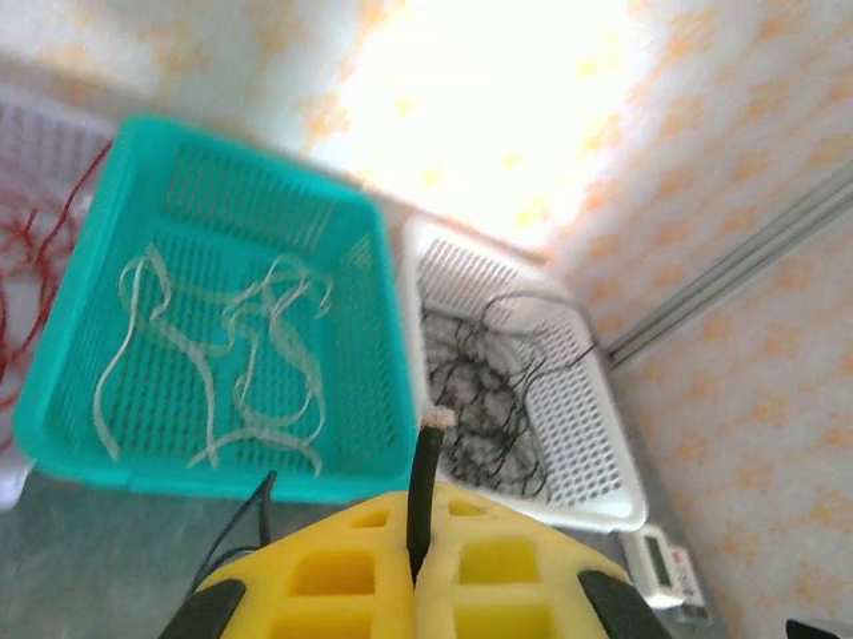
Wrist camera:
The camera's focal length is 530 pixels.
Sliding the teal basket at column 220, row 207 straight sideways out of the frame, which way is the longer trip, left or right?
right
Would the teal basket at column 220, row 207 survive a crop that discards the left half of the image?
no
